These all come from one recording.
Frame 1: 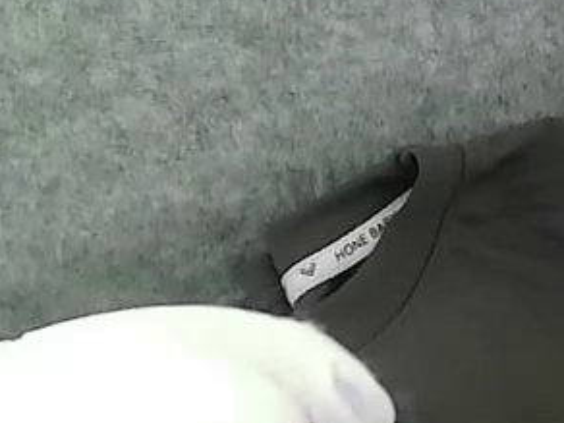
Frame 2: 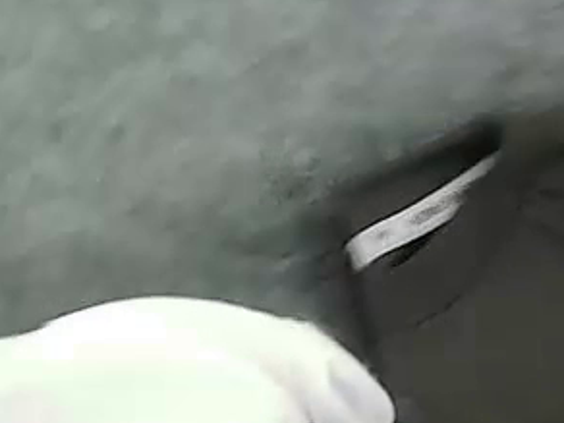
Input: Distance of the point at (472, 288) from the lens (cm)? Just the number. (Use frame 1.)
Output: 28.2
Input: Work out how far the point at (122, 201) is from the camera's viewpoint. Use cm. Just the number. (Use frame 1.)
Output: 31.1
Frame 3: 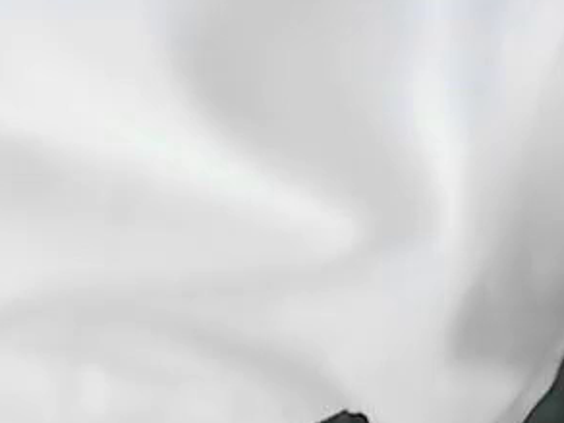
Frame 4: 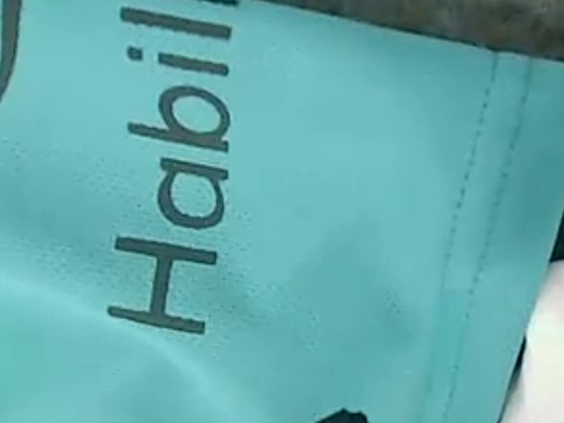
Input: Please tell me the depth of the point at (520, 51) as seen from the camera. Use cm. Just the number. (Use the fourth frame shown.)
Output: 16.2
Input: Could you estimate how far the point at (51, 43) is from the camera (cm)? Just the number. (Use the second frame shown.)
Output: 30.4
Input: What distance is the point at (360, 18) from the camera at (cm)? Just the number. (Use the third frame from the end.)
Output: 30.2
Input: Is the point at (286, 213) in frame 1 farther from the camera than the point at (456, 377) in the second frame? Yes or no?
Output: yes
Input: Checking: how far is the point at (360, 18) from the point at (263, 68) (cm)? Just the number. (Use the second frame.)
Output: 3.7
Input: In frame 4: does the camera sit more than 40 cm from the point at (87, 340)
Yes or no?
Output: no
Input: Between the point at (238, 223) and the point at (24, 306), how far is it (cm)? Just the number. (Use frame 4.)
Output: 4.9
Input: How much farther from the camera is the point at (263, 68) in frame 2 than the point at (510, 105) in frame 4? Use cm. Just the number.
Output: 13.8
